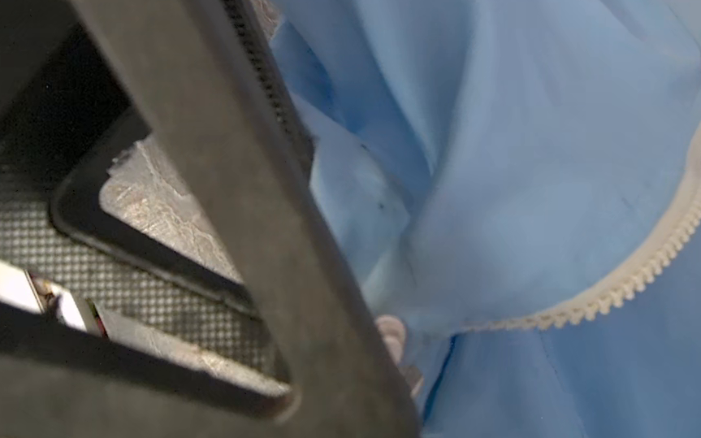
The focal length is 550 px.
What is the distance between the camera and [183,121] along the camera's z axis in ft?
0.179

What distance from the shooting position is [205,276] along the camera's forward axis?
102 millimetres

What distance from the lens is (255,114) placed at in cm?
5.7

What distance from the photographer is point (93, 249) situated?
100 millimetres

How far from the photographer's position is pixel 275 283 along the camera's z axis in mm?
62
